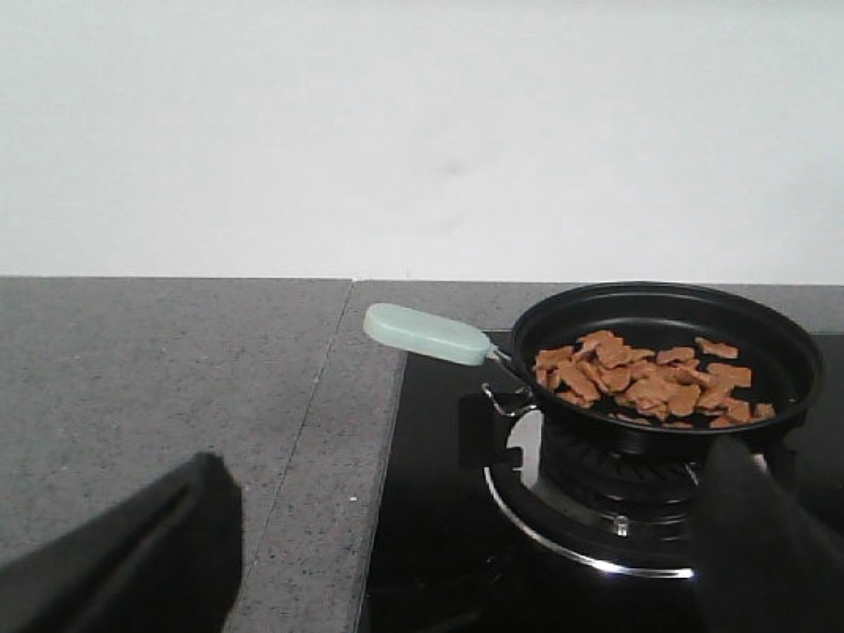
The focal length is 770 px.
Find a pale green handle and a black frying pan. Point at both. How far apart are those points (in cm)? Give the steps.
Pale green handle: at (428, 333), depth: about 38.2 cm
Black frying pan: at (780, 357), depth: about 43.0 cm
Offset in the image plane: about 19.2 cm
Depth offset = 43.0 - 38.2 = 4.8 cm
Total distance = sqrt(offset in the image plane^2 + depth offset^2) = sqrt(19.2^2 + 4.8^2) = 19.8 cm
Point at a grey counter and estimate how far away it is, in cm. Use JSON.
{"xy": [139, 393], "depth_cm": 54.1}
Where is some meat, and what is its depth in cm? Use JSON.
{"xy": [653, 376], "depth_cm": 42.2}
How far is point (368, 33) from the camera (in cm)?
60.0
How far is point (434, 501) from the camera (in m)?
0.440
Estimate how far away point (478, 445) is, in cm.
43.5
